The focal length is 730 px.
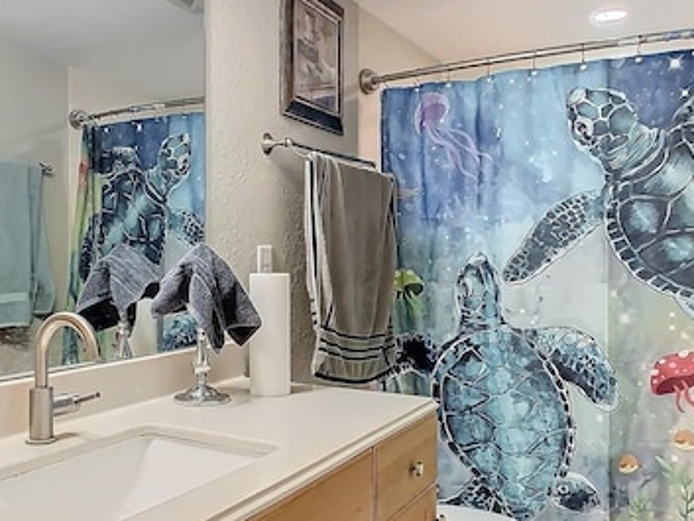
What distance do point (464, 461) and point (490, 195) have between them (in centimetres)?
87

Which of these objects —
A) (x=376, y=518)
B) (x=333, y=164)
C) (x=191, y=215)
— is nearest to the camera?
(x=376, y=518)

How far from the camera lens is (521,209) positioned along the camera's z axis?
2.41 m

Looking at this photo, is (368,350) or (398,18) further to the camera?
(398,18)

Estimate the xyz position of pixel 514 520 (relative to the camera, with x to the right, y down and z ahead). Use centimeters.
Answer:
(50, 79, 229)

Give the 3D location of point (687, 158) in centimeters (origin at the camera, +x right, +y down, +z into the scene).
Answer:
(96, -29, 222)

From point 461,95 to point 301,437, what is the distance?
1522mm

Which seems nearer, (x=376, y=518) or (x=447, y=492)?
(x=376, y=518)

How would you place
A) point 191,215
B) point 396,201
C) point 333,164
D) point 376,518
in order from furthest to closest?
point 396,201
point 333,164
point 191,215
point 376,518

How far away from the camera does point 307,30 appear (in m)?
2.29

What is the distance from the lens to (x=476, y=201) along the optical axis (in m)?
2.46

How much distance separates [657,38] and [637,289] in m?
0.72

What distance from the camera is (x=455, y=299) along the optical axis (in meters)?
2.48

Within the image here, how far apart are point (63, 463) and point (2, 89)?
702 mm

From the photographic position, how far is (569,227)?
234cm

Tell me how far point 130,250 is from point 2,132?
0.41 m

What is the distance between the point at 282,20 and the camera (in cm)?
216

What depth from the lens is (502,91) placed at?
2.43m

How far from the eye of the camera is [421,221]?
2.53 meters

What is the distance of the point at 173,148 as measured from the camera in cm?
175

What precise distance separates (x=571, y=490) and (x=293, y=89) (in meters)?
1.51

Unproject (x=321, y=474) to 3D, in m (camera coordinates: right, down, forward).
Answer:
(-0.04, 0.35, 1.18)

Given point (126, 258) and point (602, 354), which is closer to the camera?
point (126, 258)
